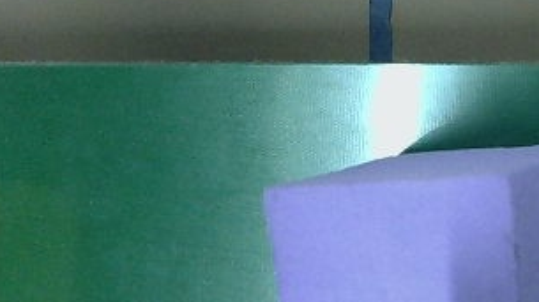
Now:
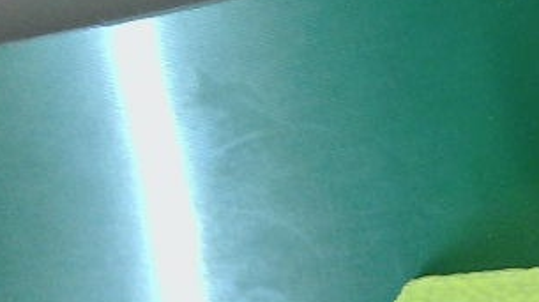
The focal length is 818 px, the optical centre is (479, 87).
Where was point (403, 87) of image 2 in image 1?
out of view
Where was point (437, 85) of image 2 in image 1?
out of view
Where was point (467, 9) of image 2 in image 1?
out of view
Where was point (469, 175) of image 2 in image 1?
out of view
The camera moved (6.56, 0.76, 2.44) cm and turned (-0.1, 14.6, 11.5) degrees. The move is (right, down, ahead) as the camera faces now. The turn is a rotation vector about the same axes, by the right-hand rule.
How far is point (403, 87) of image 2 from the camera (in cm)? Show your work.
In image 1: out of view, so can't triangulate
Depth by eye ≈ 18.1 cm
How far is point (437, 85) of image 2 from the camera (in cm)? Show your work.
In image 1: out of view, so can't triangulate
Depth by eye ≈ 18.0 cm
